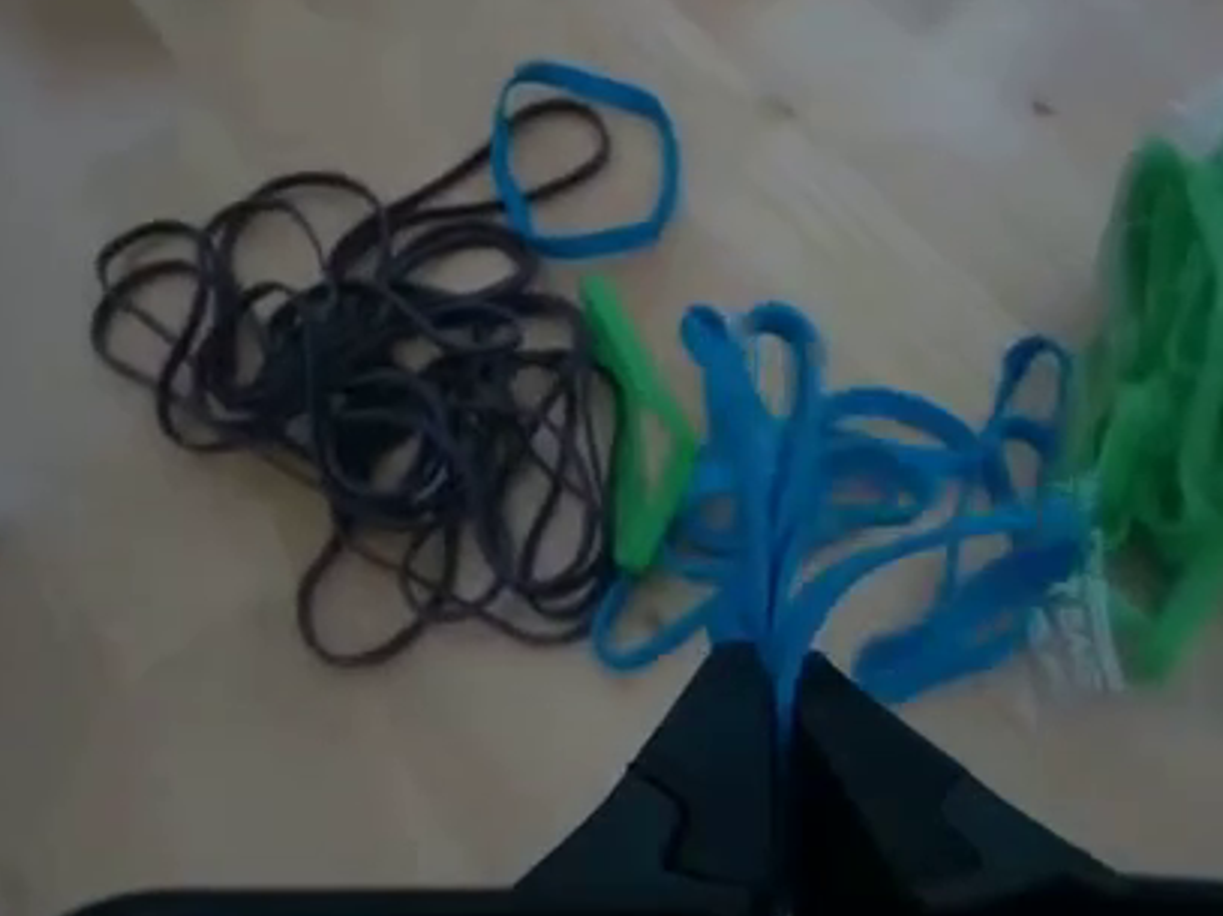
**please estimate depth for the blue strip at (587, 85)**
27.4 cm

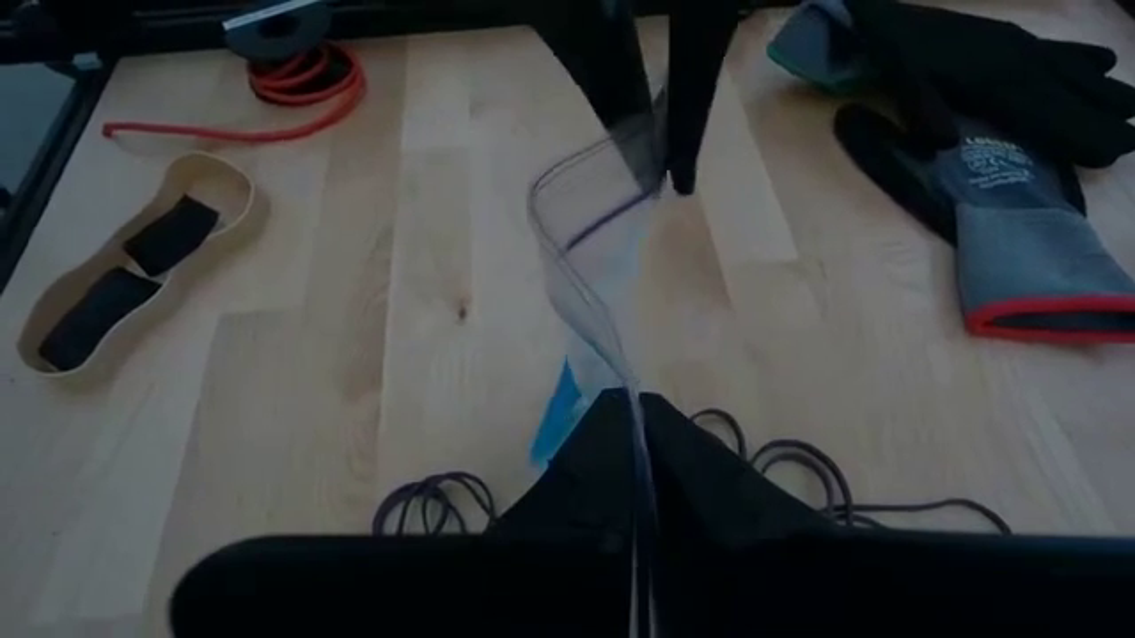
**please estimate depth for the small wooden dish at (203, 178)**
32.6 cm

